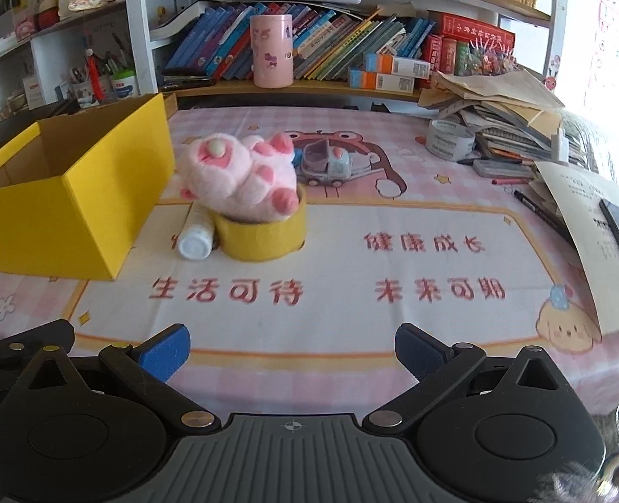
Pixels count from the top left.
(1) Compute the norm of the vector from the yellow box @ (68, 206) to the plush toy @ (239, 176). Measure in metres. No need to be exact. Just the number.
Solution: 0.14
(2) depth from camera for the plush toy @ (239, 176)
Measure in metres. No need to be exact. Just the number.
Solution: 0.24
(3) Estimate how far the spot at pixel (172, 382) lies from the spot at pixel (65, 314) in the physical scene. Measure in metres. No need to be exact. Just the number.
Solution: 0.14
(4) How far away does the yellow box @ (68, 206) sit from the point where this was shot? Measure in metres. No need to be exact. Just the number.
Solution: 0.20
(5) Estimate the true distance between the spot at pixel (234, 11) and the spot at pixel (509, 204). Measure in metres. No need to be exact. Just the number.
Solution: 0.67
